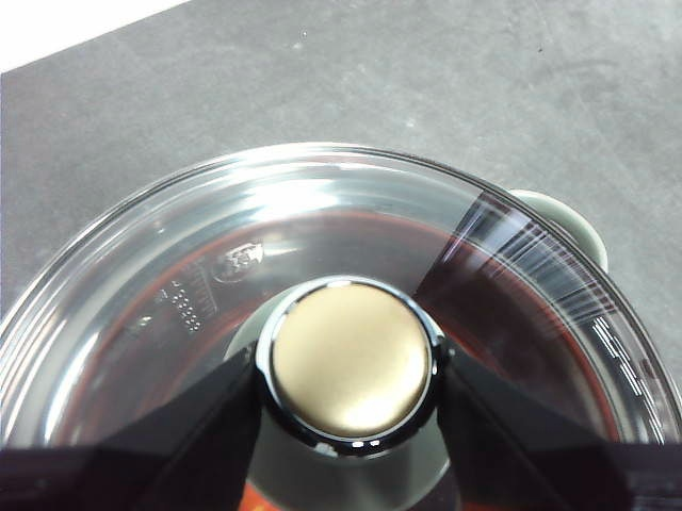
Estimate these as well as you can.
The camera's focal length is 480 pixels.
I want to know how far point (266, 213) is from the camera. Report lengths in mm. Leave out the unit.
195
closer one? the knob seen at (350, 359) / point (429, 122)
knob seen at (350, 359)
What's the camera's distance to point (313, 308)? Report lengths in mm. Leave out the unit.
116
